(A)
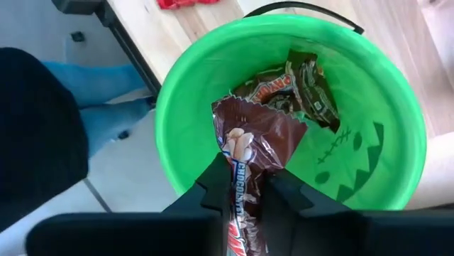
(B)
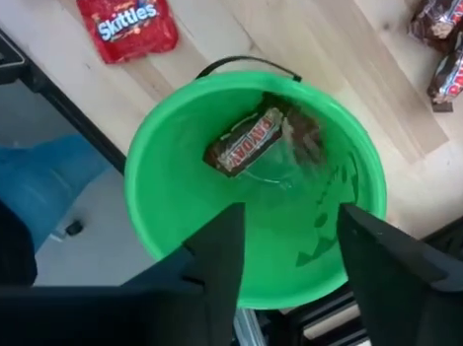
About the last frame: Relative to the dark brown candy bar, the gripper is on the left.
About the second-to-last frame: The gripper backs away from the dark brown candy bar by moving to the left.
